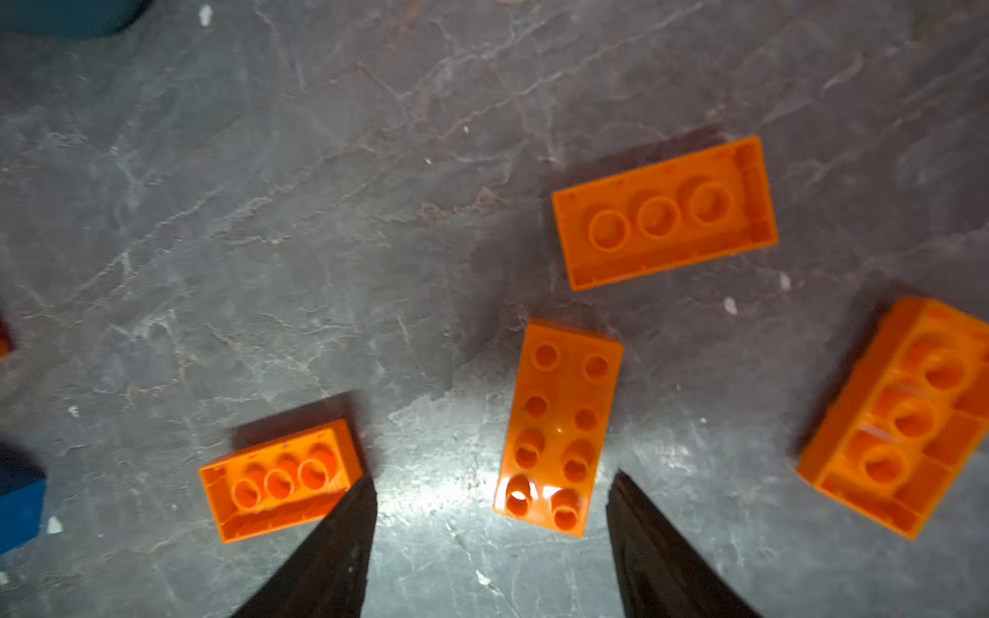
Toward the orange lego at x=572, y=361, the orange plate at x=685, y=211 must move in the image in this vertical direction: down.
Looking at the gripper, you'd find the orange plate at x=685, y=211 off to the right in this shot.
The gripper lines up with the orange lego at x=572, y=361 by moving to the right.
